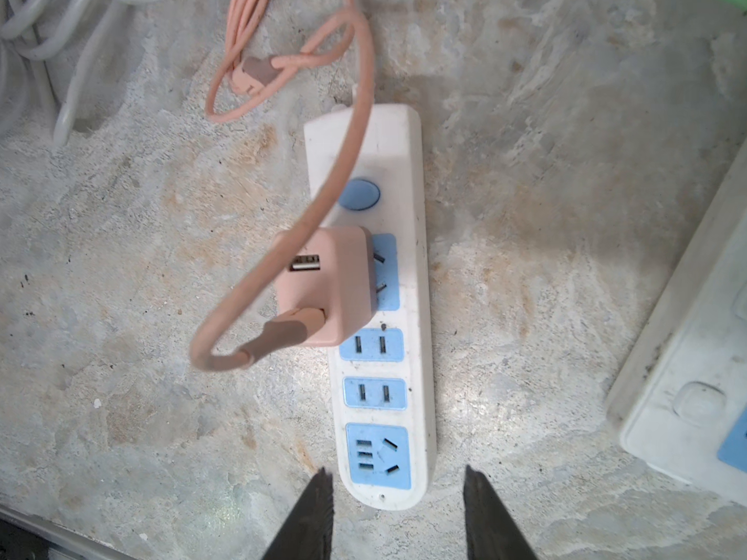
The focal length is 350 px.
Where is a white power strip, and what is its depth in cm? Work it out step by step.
Pixel: (382, 362)
Edge pixels: (369, 123), (387, 509)
Span in the image = sqrt((387 - 369)^2 + (509 - 123)^2) = 386 px
Real span: about 18.4 cm
Depth = focal length * real span / span in the image = 350 * 18.4 / 386 = 16.7 cm
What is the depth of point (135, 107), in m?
0.224
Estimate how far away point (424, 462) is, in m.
0.183
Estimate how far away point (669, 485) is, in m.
0.182
